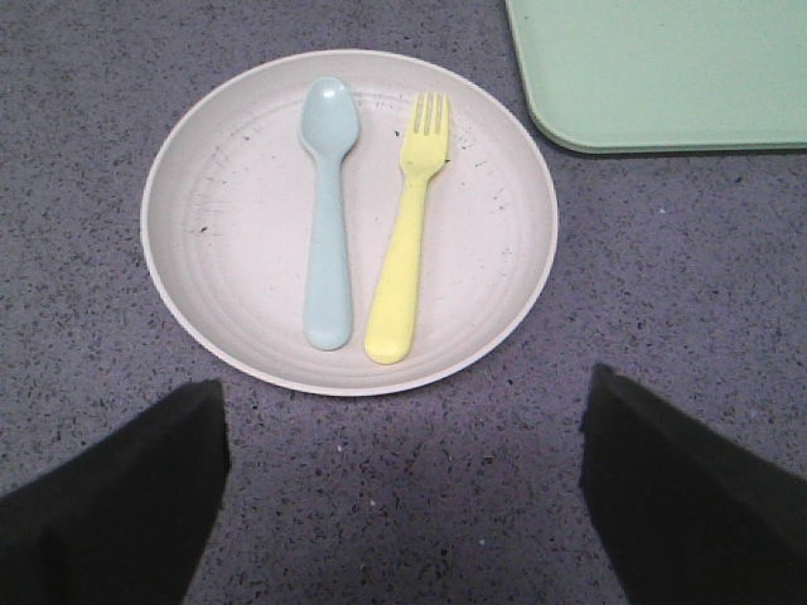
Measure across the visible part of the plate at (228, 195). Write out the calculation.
True span ≈ 19.4 cm
Edge pixels: (141, 222), (557, 222)
Span in pixels = 557 - 141 = 416 px
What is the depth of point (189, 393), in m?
0.10
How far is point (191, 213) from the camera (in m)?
0.31
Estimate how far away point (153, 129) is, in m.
0.35
